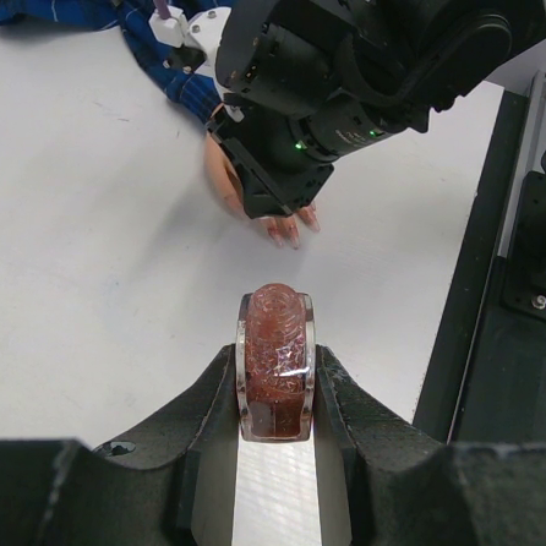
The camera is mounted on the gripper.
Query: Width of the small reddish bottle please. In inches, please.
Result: about 0.8 inches
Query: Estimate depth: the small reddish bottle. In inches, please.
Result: about 5.0 inches
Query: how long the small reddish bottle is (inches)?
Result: about 1.8 inches
